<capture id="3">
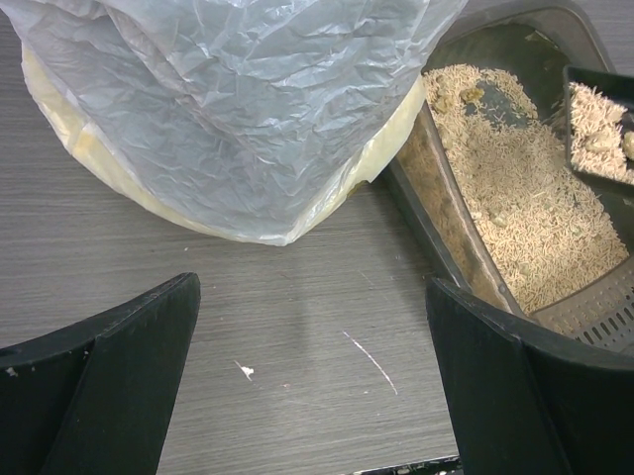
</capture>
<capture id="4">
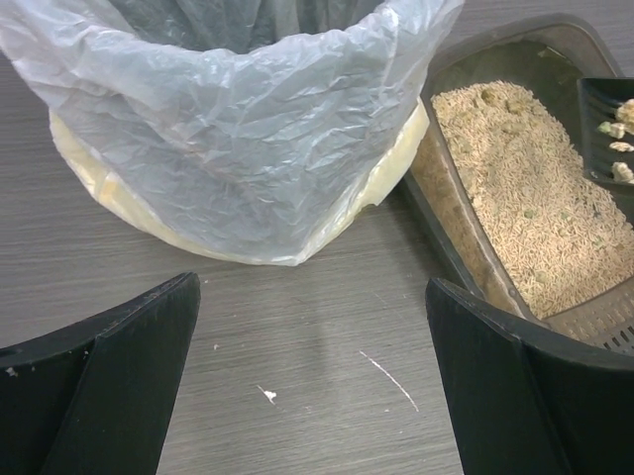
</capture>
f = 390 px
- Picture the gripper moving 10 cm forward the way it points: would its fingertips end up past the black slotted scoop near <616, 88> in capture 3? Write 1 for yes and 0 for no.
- 0
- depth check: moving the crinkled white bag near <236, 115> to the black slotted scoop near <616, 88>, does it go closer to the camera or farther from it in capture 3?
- Farther
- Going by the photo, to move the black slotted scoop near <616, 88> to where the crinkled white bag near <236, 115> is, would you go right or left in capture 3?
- Left
